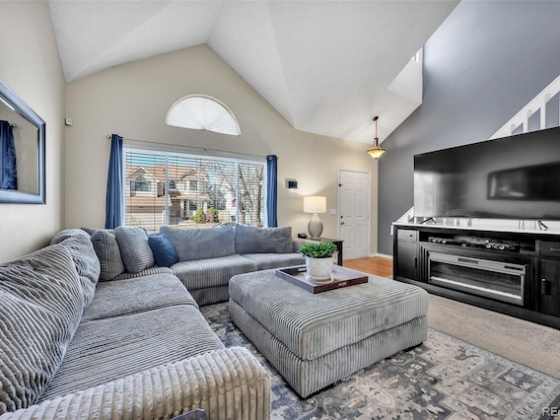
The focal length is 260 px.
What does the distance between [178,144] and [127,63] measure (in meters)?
1.17

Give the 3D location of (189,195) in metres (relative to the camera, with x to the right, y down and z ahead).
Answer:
(-1.37, -0.22, 4.01)

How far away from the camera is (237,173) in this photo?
4.39m

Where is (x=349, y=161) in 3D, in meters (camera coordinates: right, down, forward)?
(1.51, -1.06, 5.53)

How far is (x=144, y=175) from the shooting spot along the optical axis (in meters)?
3.71

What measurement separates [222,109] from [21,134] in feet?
8.80

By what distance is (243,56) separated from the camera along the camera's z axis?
3908 mm

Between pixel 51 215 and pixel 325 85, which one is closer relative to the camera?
pixel 51 215

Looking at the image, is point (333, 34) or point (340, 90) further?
point (340, 90)

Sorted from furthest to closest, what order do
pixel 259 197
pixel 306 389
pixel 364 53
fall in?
1. pixel 259 197
2. pixel 364 53
3. pixel 306 389

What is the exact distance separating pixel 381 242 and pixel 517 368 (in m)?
4.14

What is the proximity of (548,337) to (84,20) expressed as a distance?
5.14 m

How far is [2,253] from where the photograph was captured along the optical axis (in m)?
1.69

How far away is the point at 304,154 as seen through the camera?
4960mm

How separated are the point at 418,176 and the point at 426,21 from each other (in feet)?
6.96

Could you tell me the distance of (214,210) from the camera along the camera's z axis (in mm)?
4174

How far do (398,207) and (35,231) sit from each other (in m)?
5.51

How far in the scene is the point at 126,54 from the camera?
3.30 m

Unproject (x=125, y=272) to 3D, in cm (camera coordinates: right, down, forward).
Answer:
(-152, 62, 264)

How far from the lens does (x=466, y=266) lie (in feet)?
9.74

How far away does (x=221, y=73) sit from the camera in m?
4.16

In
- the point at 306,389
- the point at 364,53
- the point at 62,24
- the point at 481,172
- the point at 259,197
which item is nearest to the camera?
the point at 306,389
